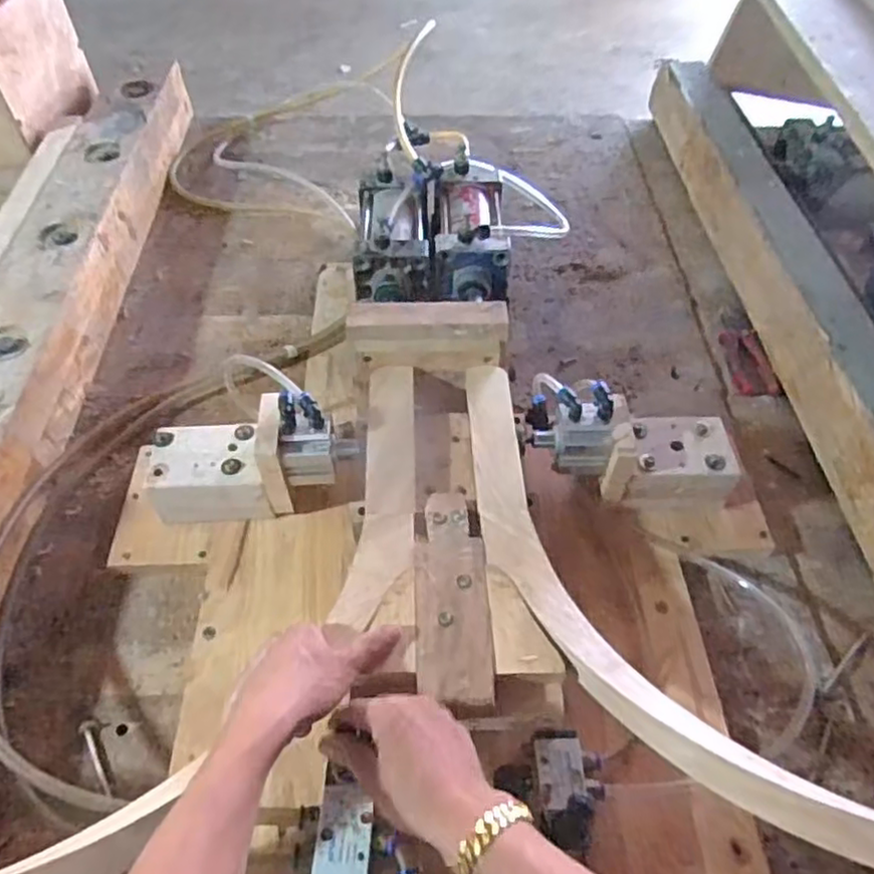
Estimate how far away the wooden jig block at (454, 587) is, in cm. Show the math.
Edges: (453, 492), (457, 707)
Actual span ≈ 17.6 cm
Apparent span = √((457 − 453)² + (707 − 492)²) = 215 px
Focal length ≈ 680 px
Distance = focal length × actual span / apparent span = 680 × 17.6 / 215 = 55.7 cm
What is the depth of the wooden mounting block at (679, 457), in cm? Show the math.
Edges: (600, 480), (741, 476)
Actual span ≈ 14.6 cm
Apparent span = √((741 − 600)² + (480 − 476)²) = 141 px
Distance = focal length × actual span / apparent span = 680 × 14.6 / 141 = 70.4 cm
